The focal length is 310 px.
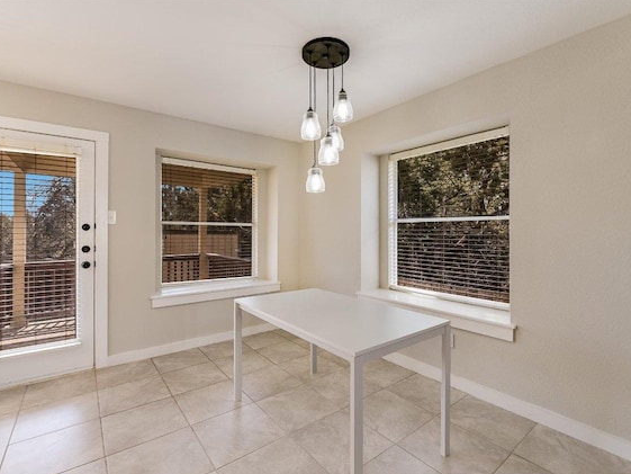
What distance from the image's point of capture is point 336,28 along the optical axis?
1775 millimetres

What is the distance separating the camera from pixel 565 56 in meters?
1.89

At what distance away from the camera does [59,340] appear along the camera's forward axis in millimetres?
2664

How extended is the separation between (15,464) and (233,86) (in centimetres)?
273

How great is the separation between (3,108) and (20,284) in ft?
4.55

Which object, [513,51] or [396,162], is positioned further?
[396,162]

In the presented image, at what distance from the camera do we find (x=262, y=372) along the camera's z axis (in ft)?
9.04

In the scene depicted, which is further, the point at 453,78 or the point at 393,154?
the point at 393,154

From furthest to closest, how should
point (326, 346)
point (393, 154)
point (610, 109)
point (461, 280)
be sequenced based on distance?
point (393, 154), point (461, 280), point (610, 109), point (326, 346)

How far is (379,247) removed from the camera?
338cm

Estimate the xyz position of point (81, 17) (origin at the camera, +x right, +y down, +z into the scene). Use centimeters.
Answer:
(-129, -121, 171)

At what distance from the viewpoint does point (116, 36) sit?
187 centimetres

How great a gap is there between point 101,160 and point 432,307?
317 cm

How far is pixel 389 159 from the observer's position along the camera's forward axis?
3263mm

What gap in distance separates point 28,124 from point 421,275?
11.9 ft

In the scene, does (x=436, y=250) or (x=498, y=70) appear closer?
(x=498, y=70)

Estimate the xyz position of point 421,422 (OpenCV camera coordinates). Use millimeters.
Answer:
(694, 1218, 2034)

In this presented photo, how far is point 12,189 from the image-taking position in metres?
2.47

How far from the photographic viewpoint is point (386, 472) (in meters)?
1.62

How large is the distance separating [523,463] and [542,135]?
1932mm

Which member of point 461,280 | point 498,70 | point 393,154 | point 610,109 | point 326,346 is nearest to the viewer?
point 326,346

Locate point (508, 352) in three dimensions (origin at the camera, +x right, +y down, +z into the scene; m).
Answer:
(1.35, 0.81, 2.16)

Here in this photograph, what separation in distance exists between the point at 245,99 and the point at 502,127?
2127 mm
